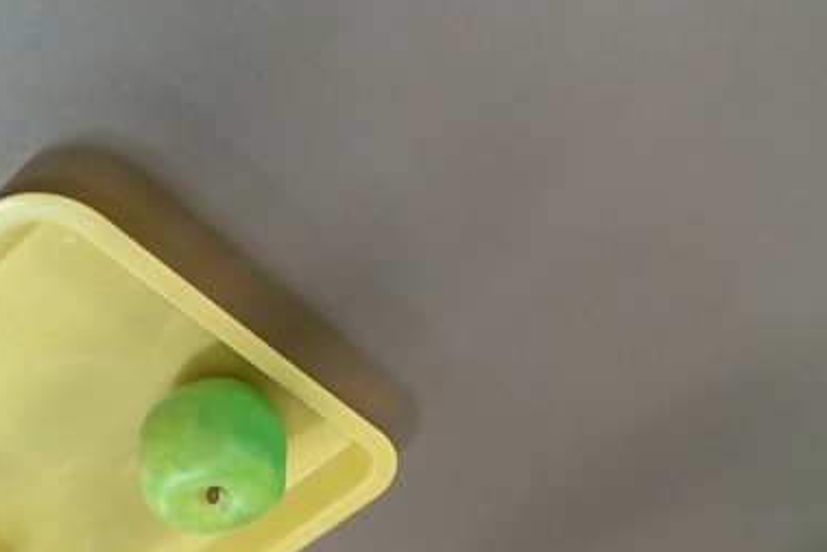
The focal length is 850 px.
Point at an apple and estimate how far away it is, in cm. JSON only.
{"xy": [210, 454], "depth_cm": 42.1}
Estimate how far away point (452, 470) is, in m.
0.548
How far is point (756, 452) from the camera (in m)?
0.575
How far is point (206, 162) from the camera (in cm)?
40.1
